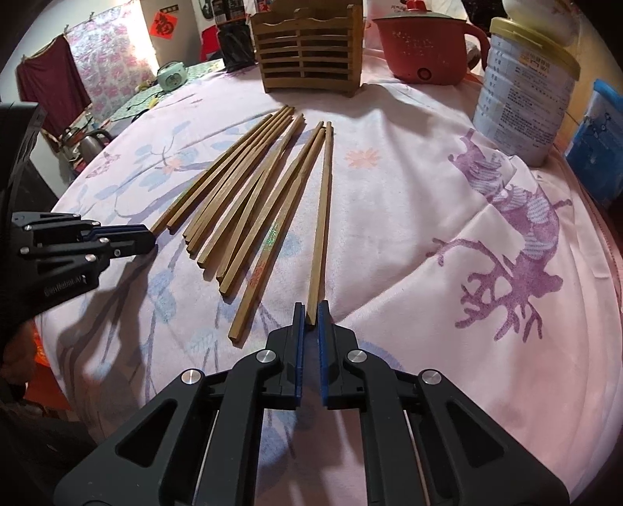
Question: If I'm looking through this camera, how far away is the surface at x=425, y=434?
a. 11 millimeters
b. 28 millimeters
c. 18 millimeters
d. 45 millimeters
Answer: d

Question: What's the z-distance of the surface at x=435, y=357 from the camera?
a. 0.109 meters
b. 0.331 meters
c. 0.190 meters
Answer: a

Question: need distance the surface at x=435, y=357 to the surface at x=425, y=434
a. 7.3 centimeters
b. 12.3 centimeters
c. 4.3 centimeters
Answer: a

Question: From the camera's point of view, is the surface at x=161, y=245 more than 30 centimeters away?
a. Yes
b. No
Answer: b

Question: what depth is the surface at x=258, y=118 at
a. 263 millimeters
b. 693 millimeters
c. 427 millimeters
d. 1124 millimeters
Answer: a

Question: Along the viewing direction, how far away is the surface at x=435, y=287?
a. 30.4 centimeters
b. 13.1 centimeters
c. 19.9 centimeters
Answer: b

